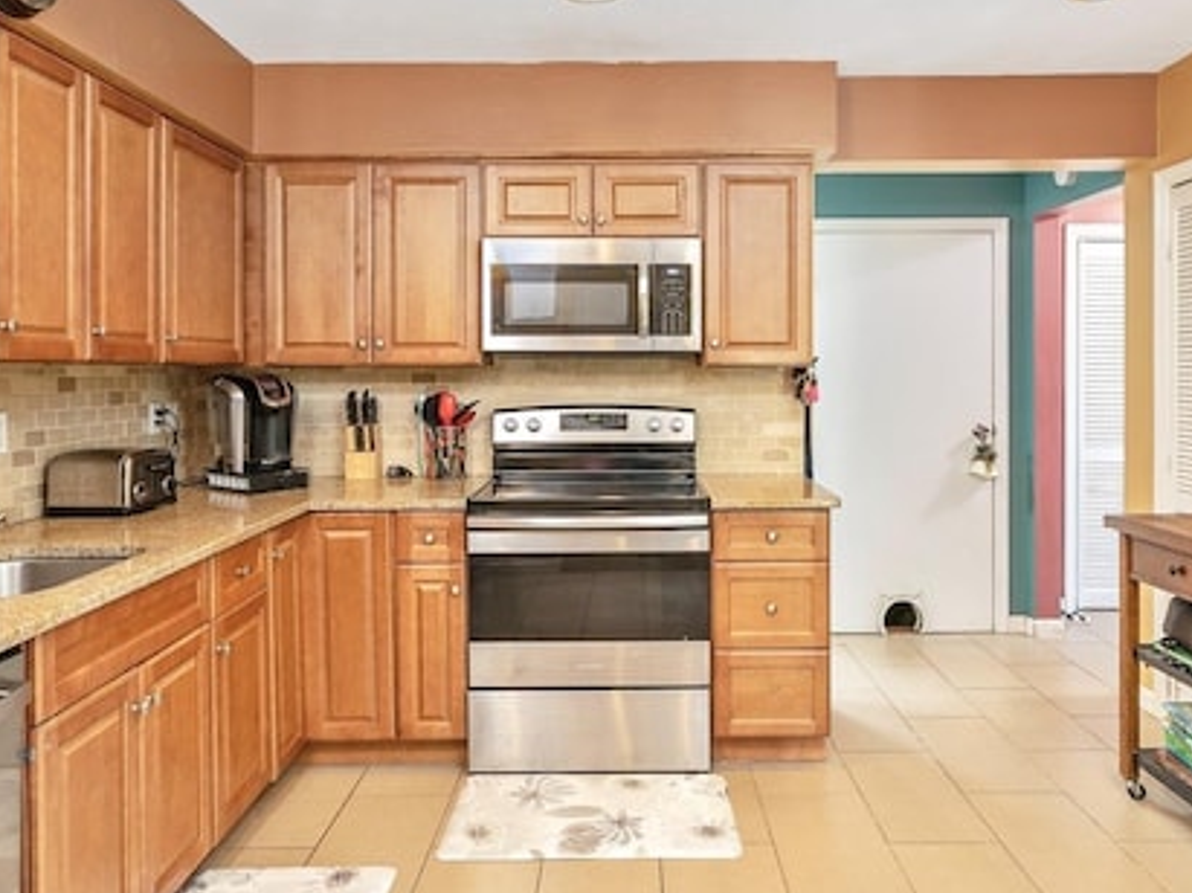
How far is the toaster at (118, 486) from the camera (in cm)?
268.6
